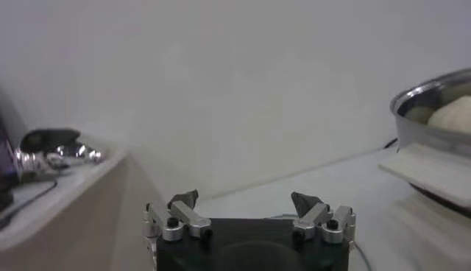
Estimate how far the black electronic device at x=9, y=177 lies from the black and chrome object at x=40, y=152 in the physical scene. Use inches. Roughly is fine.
Best guess: 4 inches.

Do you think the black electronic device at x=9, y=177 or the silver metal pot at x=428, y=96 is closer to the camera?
The silver metal pot is in front.

